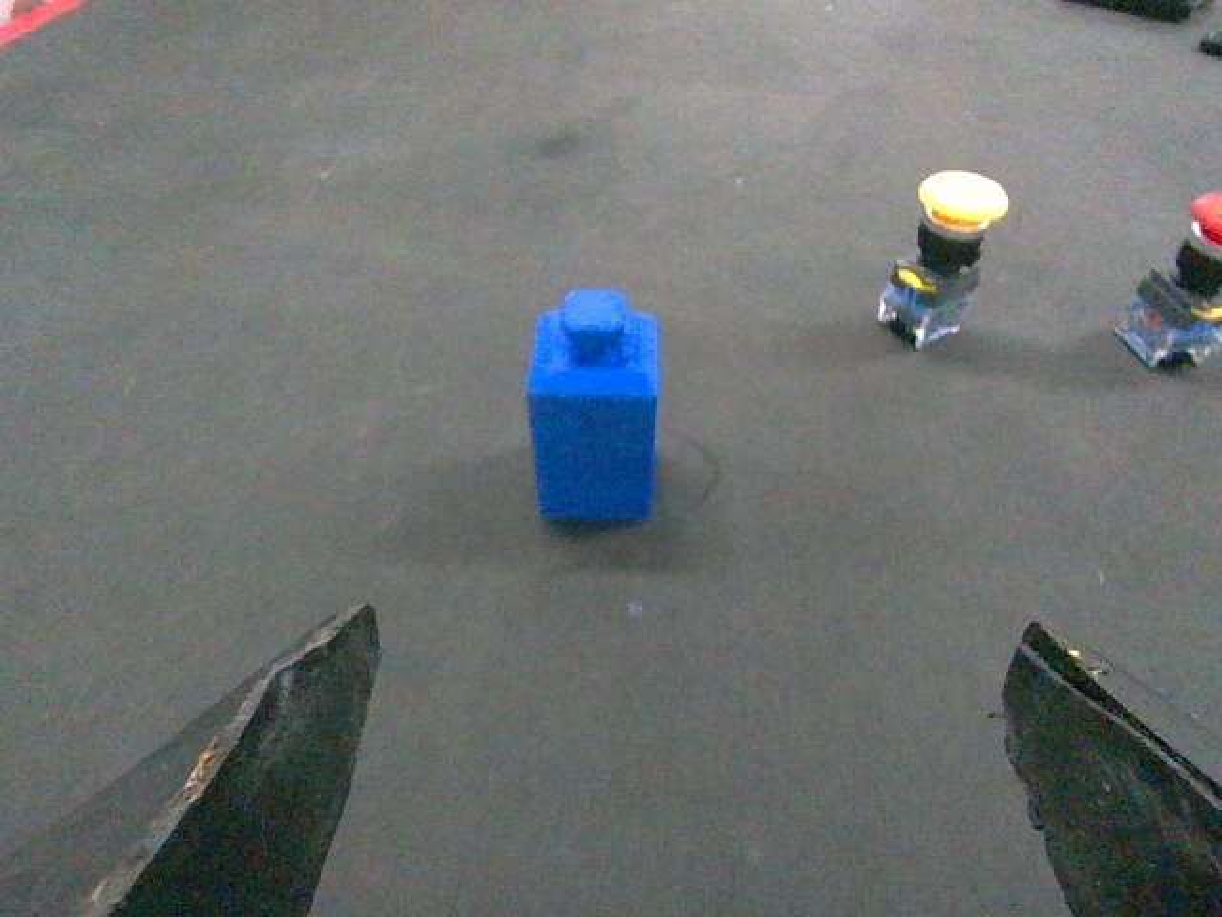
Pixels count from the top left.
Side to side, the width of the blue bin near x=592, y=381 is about 4.5 centimetres.
